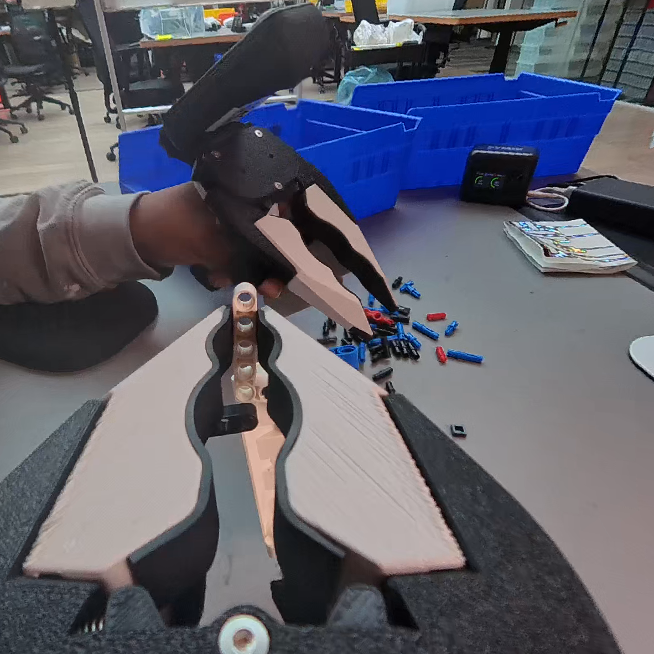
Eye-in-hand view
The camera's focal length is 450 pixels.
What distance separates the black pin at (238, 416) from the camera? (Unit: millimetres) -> Approximately 130 millimetres.
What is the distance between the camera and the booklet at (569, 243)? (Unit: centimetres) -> Its depth is about 49.8 centimetres.
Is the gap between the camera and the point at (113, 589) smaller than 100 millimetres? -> Yes.
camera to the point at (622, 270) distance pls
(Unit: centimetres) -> Depth: 46.9 centimetres.
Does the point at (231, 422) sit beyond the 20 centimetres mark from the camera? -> No.
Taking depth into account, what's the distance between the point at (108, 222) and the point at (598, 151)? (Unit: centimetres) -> Estimated: 387.0 centimetres.
